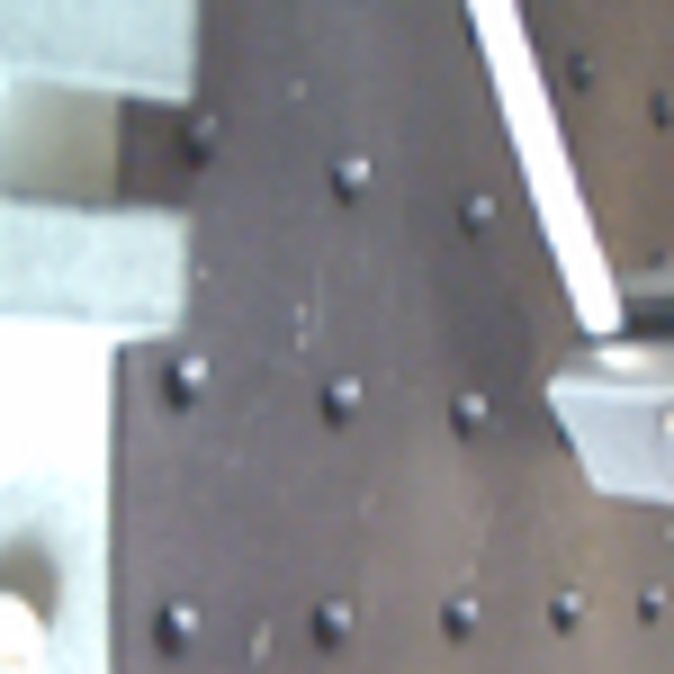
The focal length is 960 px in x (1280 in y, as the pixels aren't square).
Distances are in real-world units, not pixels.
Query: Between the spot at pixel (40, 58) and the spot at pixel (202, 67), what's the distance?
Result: Close to 5 cm.
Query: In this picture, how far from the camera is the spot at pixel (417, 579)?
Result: Roughly 15 cm from the viewpoint.
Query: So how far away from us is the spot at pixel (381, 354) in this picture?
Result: 15 cm or so.
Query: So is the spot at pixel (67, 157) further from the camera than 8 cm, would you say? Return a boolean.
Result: True
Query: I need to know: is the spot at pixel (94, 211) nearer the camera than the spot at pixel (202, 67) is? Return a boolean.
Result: True
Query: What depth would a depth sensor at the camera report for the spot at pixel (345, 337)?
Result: Its depth is about 14 cm.
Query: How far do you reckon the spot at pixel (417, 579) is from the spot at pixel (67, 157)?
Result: Roughly 7 cm in a straight line.
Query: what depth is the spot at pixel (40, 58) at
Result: Its depth is about 9 cm.
